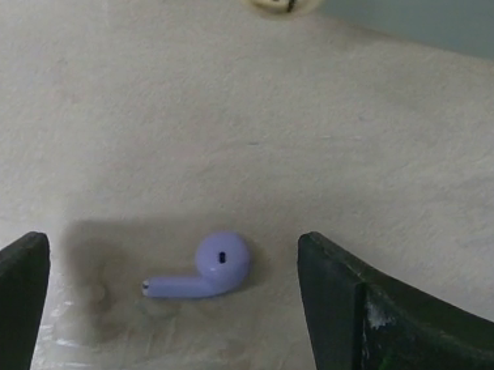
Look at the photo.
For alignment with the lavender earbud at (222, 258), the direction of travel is right.
